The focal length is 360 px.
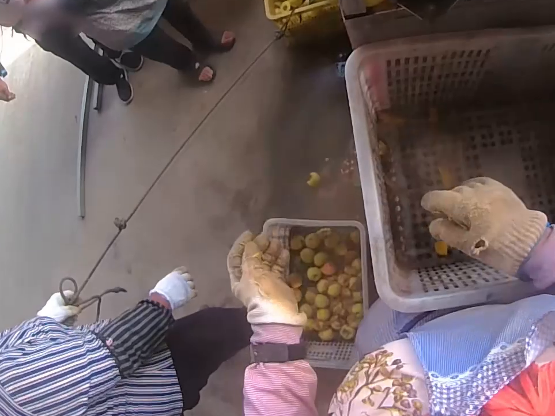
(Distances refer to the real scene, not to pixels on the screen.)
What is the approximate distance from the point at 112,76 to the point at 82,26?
84.9 centimetres

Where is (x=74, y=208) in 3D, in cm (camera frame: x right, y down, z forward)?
(-127.7, 3.0, 195.6)

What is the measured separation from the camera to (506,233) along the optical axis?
29.9 cm

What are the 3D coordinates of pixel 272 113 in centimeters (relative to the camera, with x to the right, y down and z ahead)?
(-3.0, -42.8, 158.9)

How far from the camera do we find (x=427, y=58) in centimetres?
44.8

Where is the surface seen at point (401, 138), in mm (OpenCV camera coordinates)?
(247, -140, 672)

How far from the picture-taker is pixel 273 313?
40.7cm

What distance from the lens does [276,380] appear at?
0.371m

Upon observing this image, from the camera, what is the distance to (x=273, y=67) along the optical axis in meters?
1.571

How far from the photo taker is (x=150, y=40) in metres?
1.710

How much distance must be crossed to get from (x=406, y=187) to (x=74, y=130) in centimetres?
213.6

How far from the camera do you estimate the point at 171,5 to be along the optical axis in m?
1.465

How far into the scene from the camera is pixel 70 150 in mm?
1978

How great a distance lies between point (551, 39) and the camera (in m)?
0.364
